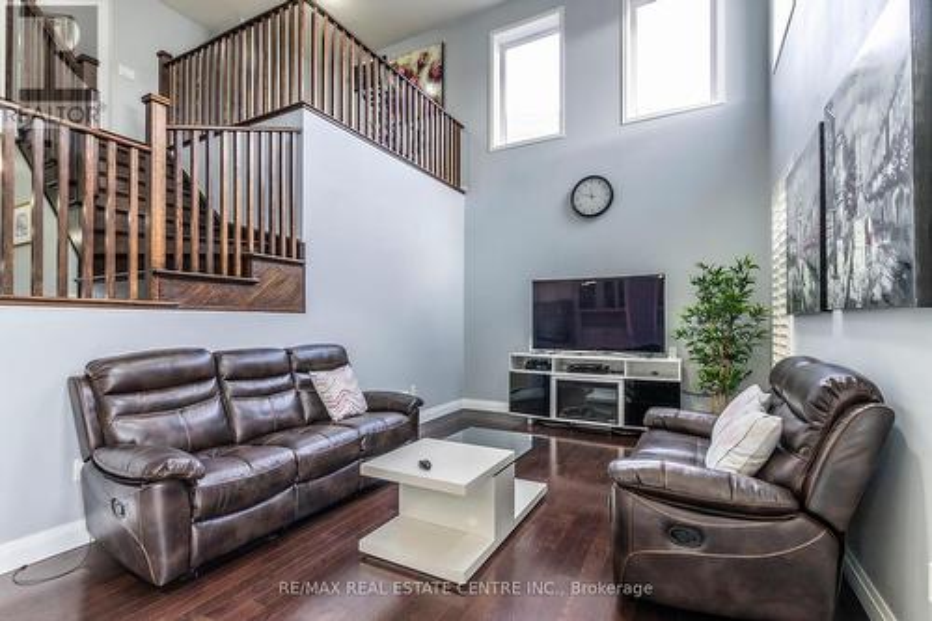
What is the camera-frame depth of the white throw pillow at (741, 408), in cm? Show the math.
Opposite edges: (711, 430), (769, 394)
Physical size across the line of sight ≈ 35.3 cm
Size in the image = sqrt((769 - 711)^2 + (430 - 394)^2) = 68 px
Focal length ≈ 460 px
Depth = focal length * physical size / size in the image = 460 * 35.3 / 68 = 238.8 cm
